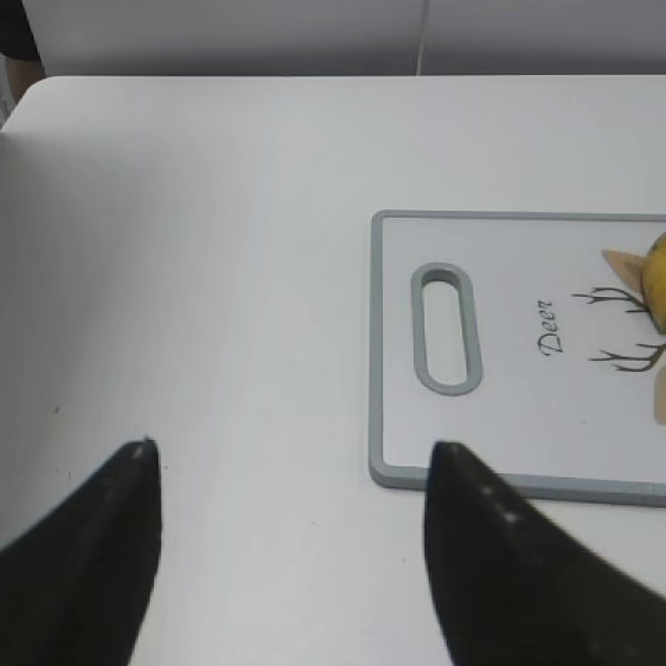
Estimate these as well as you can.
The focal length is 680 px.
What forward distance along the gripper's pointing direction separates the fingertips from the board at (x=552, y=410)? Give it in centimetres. 25.3
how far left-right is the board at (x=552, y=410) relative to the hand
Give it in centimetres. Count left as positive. -15.6
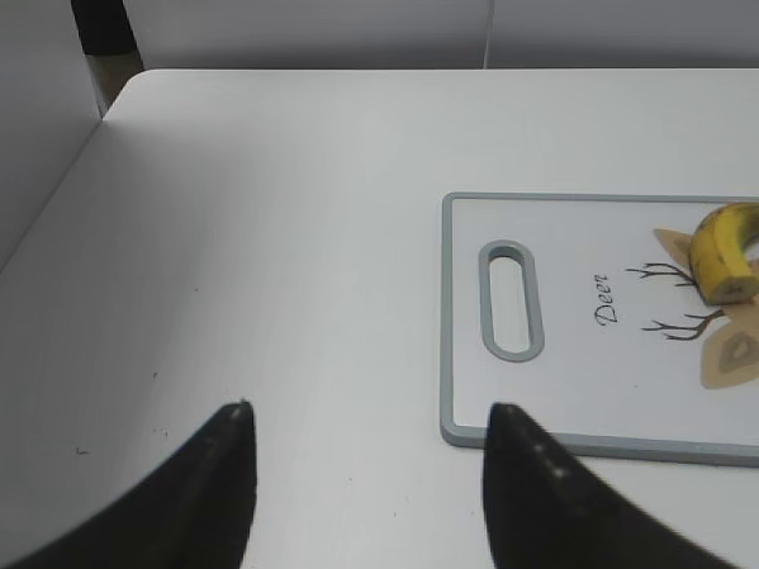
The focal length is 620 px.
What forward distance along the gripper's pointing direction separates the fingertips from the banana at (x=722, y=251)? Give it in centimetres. 30.2
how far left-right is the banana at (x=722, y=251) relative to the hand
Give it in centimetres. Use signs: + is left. -24.1
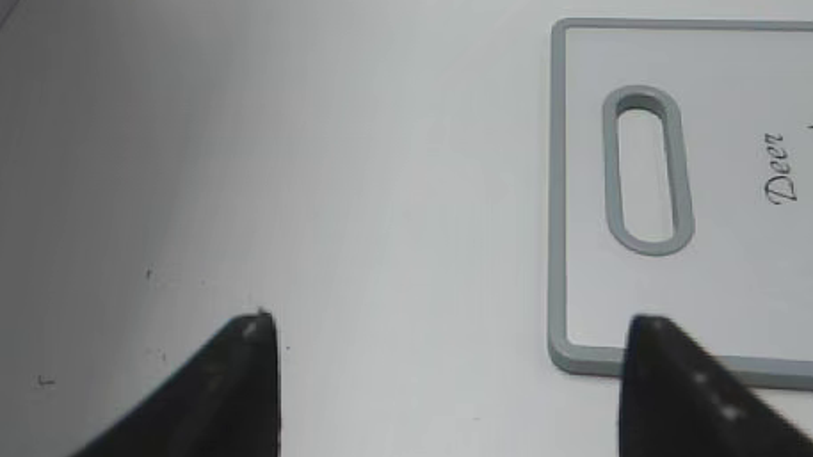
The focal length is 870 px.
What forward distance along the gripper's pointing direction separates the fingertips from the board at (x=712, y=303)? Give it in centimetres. 24.1
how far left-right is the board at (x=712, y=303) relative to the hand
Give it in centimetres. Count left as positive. -12.1
